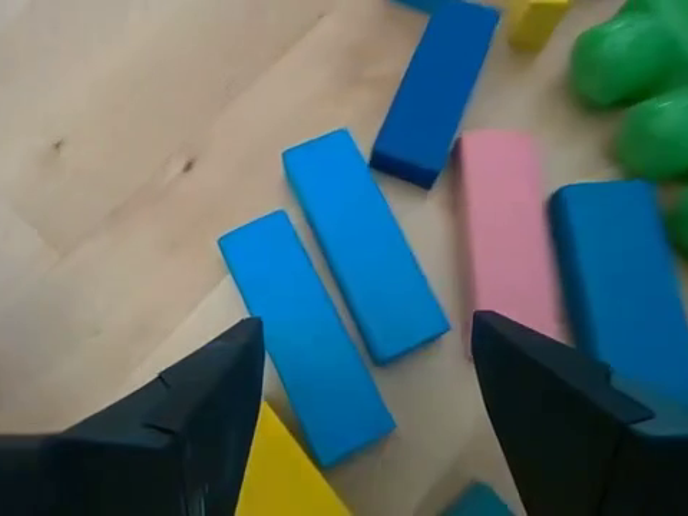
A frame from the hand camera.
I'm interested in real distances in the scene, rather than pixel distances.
Query: Measure point x=423, y=255 to point x=684, y=293, straight line. Tell me briefly.
Result: 8.9 cm or so.
Query: distance from camera to point x=316, y=238? Answer in a sentence.
Result: Point x=316, y=238 sits about 16.2 cm away.
Query: How far is point x=374, y=478 located from point x=316, y=238? Tell me briefly.
Result: 7.9 cm or so.
Query: By how much does the camera's distance to point x=374, y=478 exceed its distance to point x=505, y=394? Tell me briefly.
Result: 5.1 cm.
Query: Where along the depth axis is point x=684, y=293, counting from the camera? Answer in a sentence.
Result: Point x=684, y=293 sits about 16.3 cm away.
